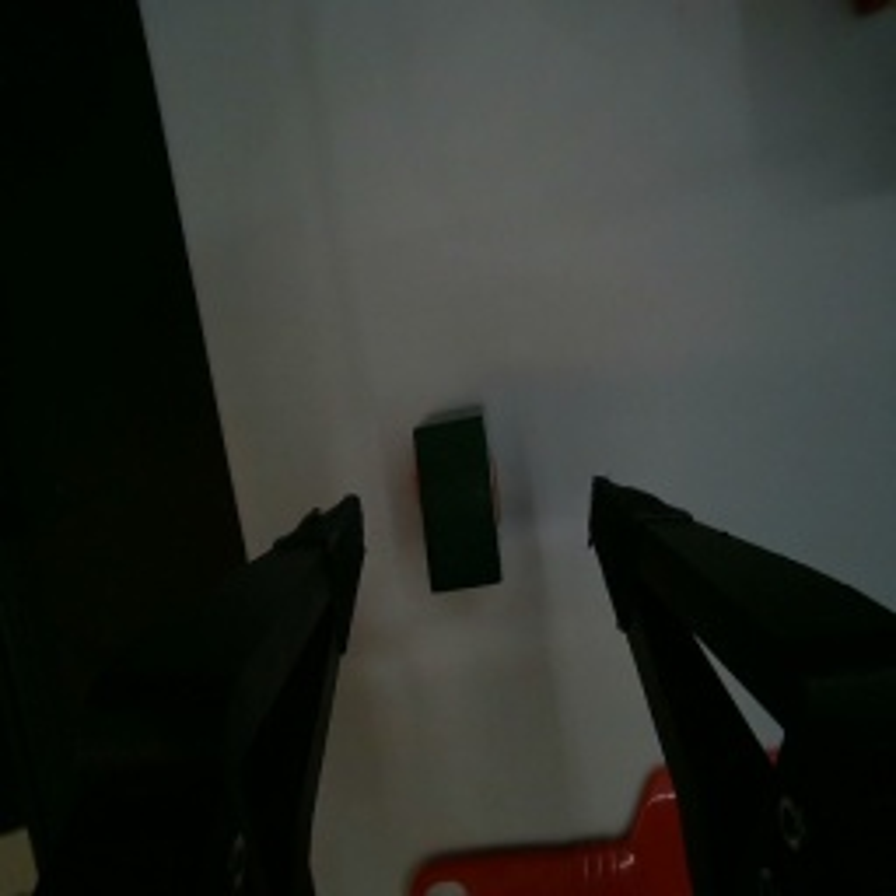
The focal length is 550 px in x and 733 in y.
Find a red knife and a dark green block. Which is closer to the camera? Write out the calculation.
Red knife: pixel (582, 855), depth ≈ 19.3 cm
Dark green block: pixel (456, 505), depth ≈ 16.6 cm
Comparison: 16.6 < 19.3
Answer: dark green block
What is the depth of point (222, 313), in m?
0.18
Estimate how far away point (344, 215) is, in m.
0.18
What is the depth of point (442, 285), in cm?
17.8
